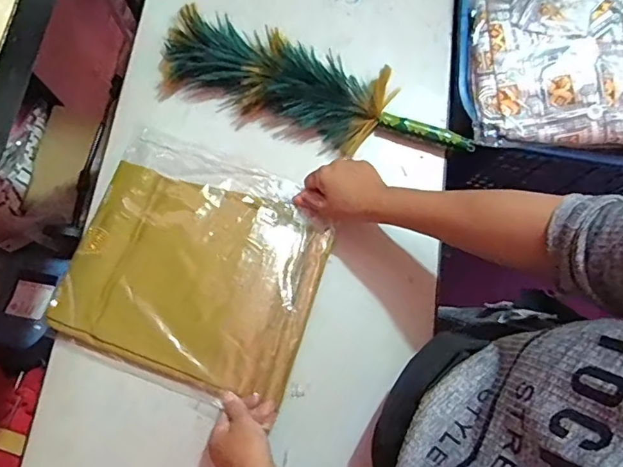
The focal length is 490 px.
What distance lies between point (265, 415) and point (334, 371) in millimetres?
114

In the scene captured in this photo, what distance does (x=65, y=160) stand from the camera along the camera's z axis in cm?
107.9

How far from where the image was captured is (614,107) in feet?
2.017

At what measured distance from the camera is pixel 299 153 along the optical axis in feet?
2.130

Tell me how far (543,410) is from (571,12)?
55.4cm

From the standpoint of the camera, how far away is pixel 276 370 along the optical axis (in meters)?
0.557

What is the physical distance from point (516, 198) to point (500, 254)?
53 mm

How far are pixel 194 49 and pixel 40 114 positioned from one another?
63.6 centimetres

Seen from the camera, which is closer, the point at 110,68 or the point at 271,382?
the point at 271,382

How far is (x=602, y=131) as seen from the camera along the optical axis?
0.612m

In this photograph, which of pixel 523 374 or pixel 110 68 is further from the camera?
pixel 110 68

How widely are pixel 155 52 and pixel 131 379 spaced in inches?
17.33

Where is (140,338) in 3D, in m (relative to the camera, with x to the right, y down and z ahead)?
(-0.198, 0.122, 0.564)

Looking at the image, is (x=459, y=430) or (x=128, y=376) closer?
(x=459, y=430)

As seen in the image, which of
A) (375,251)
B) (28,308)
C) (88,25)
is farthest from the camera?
(88,25)

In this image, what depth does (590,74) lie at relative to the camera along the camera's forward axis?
24.12 inches

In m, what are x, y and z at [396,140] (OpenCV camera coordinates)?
(0.112, -0.122, 0.651)

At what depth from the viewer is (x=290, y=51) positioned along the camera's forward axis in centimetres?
62.8

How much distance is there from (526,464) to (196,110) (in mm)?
557

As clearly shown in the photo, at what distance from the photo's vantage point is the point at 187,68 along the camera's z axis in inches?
25.58

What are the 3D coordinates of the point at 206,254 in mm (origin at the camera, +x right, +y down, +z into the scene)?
(-126, 26, 586)

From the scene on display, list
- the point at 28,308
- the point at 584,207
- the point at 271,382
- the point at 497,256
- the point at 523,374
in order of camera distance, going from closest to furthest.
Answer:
the point at 523,374 < the point at 584,207 < the point at 497,256 < the point at 271,382 < the point at 28,308

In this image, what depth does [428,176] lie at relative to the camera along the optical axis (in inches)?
25.22
